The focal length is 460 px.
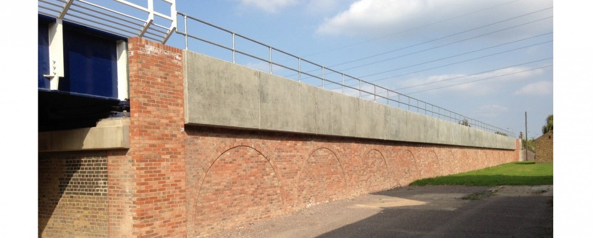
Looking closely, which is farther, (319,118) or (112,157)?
(319,118)

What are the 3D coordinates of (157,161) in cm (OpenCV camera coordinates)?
(-272, 83, 901)

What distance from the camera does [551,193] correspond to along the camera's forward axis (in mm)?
18531

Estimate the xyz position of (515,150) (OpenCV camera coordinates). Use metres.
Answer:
(32.63, 4.66, 69.00)

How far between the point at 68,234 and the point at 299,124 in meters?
6.82

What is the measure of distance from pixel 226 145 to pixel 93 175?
9.96ft

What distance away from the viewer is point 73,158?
959 centimetres

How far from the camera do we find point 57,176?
32.5 feet

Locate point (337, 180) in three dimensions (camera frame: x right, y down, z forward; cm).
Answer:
(147, 224, 1681)

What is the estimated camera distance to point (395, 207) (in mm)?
14648

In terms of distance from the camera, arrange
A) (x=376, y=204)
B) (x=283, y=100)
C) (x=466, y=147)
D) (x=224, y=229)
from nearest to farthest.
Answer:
(x=224, y=229) < (x=283, y=100) < (x=376, y=204) < (x=466, y=147)

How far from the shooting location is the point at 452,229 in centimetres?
1077

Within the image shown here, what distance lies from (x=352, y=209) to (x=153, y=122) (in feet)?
25.1

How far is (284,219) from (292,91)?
3703mm

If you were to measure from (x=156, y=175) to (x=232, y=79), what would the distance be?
3173mm

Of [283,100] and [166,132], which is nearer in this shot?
[166,132]

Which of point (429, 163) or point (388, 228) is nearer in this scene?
point (388, 228)

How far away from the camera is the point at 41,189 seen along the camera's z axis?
10312mm

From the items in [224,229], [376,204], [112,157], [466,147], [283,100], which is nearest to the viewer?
[112,157]

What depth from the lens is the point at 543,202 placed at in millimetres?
15477

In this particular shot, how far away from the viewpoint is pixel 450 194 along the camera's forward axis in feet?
63.7

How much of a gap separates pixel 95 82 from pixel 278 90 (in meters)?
5.36

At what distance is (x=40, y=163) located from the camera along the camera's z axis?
10.3 m
